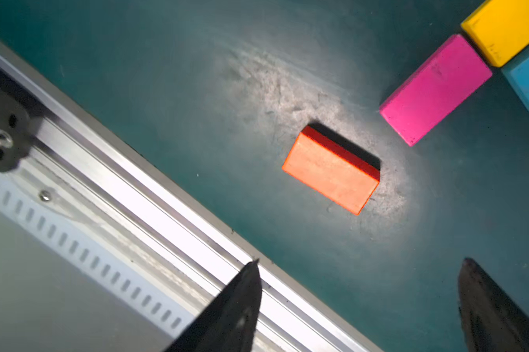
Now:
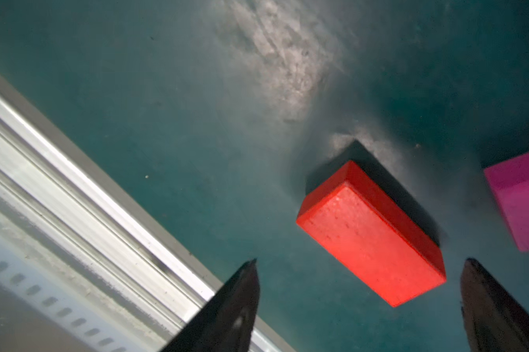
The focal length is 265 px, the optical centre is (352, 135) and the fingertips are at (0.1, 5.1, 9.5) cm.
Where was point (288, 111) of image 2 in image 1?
[266, 106]
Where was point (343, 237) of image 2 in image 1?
[311, 170]
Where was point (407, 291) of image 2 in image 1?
[361, 200]
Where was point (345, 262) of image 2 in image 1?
[316, 187]
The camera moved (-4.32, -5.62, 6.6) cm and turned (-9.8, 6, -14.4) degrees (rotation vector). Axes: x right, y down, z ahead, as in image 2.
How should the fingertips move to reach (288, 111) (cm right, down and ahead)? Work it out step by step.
In image 1: (266, 106)
Lens distortion: small
Corrected for the turn = (266, 106) rotated by (9.8, -6, 14.4) degrees = (247, 31)
Shift in y = 31 - 111 = -80 px
Pixels from centre = 31 - 135 = -104 px
Depth = (focal length * move down - pixels from centre * move ahead) / shift = (265 * (-5.62) - (-104) * 6.6) / (-80) = (-1489.3 - (-686.4)) / (-80) = -802.9 / (-80) = 10.0 cm
Right of the camera = (x - centre x) * depth / focal length = (288 - 352) * 10.0 / 265 = -2.4 cm
Down from the camera = (y - centre y) * depth / focal length = (111 - 135) * 10.0 / 265 = -0.9 cm
From the fingertips = (right, down, depth) - fingertips = (-2.4, -0.9, 10.0) - (0.1, 5.1, 9.5) = (-2.5, -6.0, 0.5) cm
If I closed now, would that point be between the fingertips? no
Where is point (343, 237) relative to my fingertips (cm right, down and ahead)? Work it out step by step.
In image 1: (311, 170)
Lens distortion: small
Corrected for the turn = (311, 170) rotated by (9.8, -6, 14.4) degrees = (281, 110)
Shift in y = 110 - 237 = -127 px
Pixels from centre = 110 - 135 = -25 px
Depth = (focal length * move down - pixels from centre * move ahead) / shift = (265 * (-5.62) - (-25) * 6.6) / (-127) = (-1489.3 - (-165)) / (-127) = -1324.3 / (-127) = 10.4 cm
Right of the camera ~ -0.3 cm
Down from the camera ~ 3.8 cm
From the fingertips = (right, down, depth) - fingertips = (-0.3, 3.8, 10.4) - (0.1, 5.1, 9.5) = (-0.4, -1.3, 0.9) cm
If I closed now, would that point be between the fingertips? maybe
